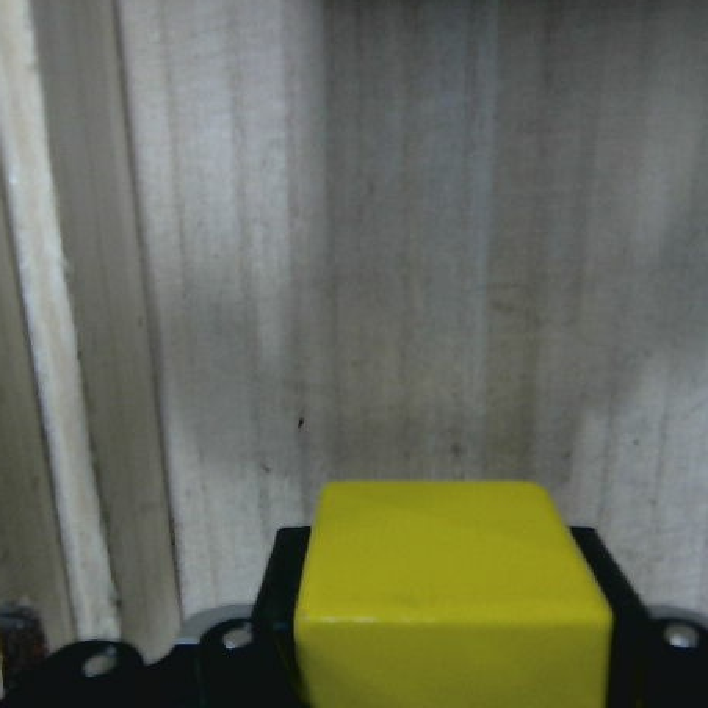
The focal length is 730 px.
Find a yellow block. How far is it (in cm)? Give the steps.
Location: (451, 594)
Edge pixels: (299, 595), (602, 595)
Apparent span = 602 − 299 = 303 px
Physical span ≈ 4.8 cm
Distance = focal length × physical span / apparent span = 730 × 4.8 / 303 = 11.6 cm
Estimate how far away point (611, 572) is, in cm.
12.9
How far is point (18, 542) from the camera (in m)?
0.119
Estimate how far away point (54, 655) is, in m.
0.098
